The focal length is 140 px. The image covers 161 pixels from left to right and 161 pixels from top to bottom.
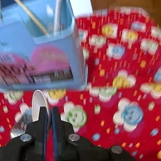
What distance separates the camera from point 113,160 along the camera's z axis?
69 millimetres

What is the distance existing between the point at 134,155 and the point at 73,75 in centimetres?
13.8

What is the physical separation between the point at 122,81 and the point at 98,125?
0.276 feet

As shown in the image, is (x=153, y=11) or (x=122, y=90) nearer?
(x=122, y=90)

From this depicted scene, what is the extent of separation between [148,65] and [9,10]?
0.818 feet

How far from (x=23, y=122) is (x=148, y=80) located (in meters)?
0.21

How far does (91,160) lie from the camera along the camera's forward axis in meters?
0.07

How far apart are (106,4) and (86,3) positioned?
219 millimetres

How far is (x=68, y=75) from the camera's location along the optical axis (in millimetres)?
201

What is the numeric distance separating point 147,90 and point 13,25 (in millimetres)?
190

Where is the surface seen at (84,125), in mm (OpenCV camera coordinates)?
(7, 58, 175)

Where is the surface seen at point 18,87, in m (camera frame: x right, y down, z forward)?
(-0.109, 0.012, 0.227)

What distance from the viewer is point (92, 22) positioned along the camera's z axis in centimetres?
34.0

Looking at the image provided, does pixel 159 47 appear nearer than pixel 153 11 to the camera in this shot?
Yes

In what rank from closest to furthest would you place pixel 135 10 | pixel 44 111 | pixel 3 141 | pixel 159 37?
pixel 44 111 < pixel 3 141 < pixel 159 37 < pixel 135 10

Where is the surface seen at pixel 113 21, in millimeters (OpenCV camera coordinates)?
(92, -146, 328)

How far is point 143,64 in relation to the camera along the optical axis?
0.23 metres

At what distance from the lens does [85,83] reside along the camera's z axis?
23.0cm

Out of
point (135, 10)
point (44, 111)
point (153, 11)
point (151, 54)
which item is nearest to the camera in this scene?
point (44, 111)

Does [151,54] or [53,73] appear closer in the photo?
[53,73]

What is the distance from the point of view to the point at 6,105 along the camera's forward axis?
0.685 ft

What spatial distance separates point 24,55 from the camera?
168mm

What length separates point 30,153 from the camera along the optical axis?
6.9 centimetres
